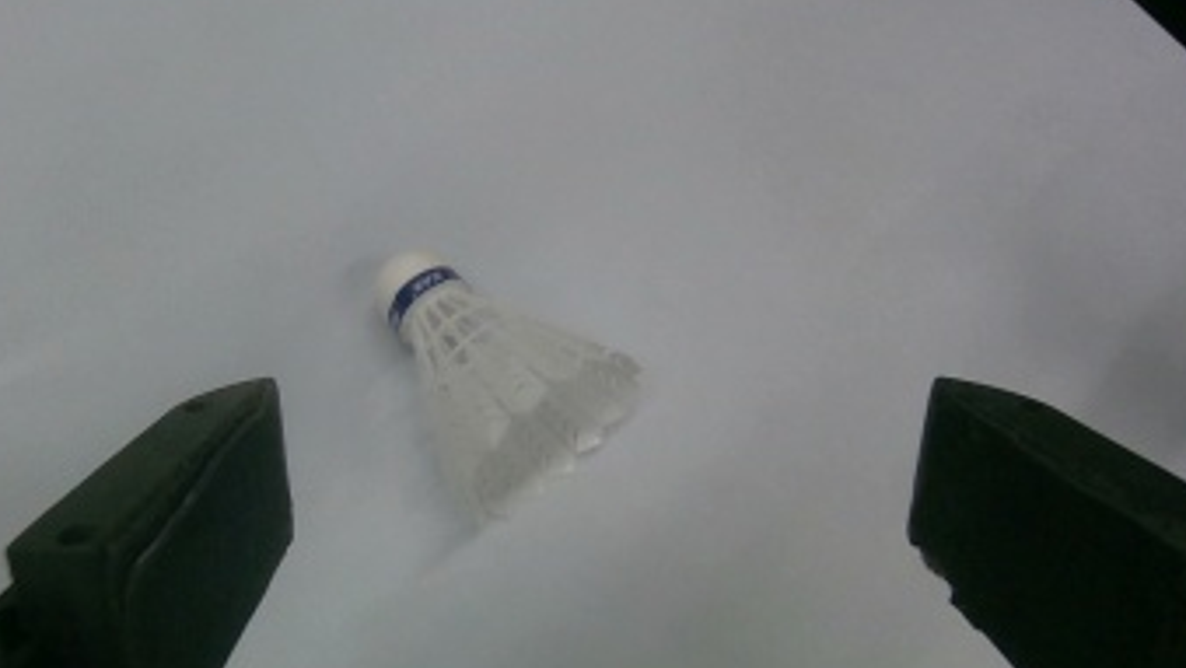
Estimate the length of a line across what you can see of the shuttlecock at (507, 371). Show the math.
True size ≈ 7.6 cm
Edge pixels: (434, 256), (568, 466)
Apparent size = √((568 - 434)² + (466 - 256)²) = 249 px
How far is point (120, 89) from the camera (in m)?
0.245
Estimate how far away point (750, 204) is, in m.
0.291
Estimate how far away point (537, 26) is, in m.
0.297
